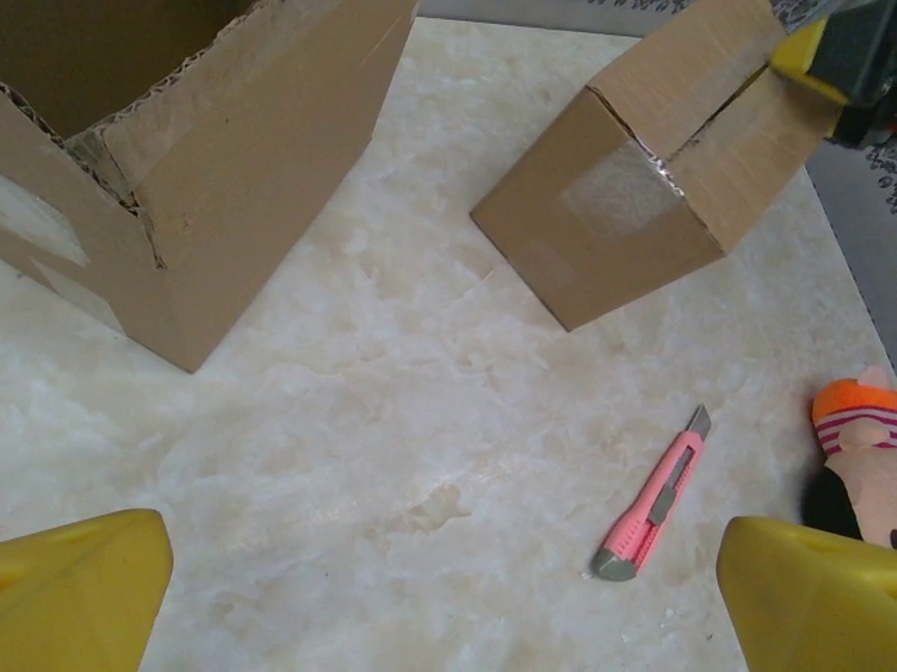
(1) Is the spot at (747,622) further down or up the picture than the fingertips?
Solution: Down.
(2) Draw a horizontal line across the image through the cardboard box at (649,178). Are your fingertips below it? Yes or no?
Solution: Yes.
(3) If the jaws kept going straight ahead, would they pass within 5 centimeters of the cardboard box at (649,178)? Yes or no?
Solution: No.
